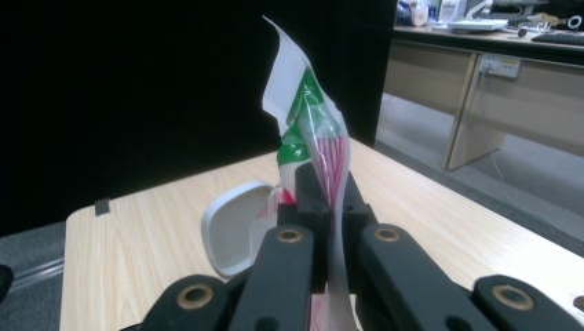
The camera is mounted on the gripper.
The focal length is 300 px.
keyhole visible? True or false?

false

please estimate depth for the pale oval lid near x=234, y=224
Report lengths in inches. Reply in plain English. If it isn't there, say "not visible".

In this image, the depth of the pale oval lid near x=234, y=224 is roughly 9.5 inches.

